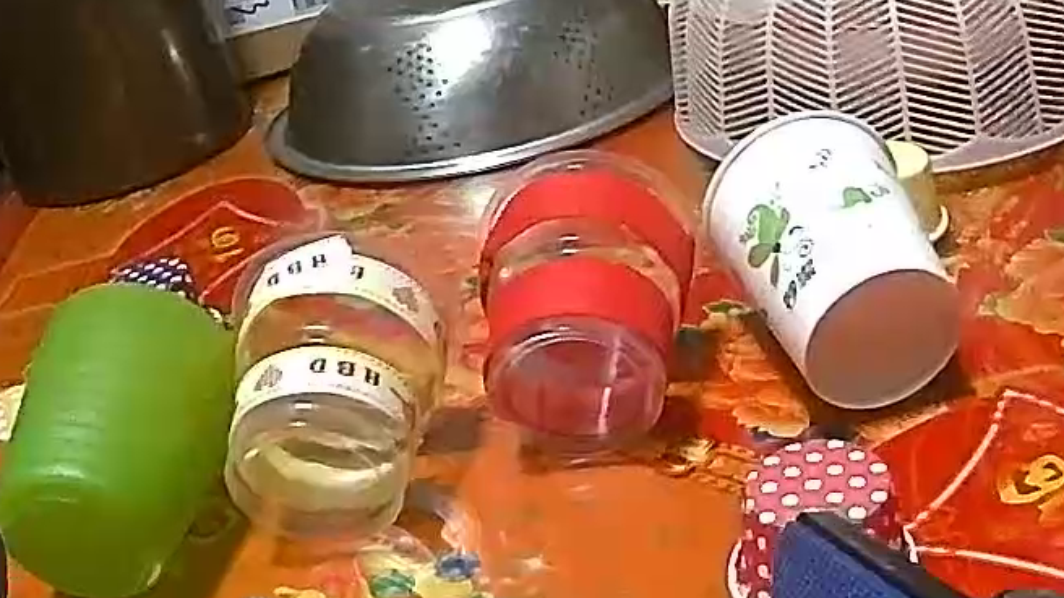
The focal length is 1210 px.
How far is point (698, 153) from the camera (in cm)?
52.6
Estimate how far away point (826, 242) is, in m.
0.322
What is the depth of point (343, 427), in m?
0.328
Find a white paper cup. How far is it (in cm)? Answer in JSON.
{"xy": [816, 229], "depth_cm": 32.8}
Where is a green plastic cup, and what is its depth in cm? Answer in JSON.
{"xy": [114, 456], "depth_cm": 32.4}
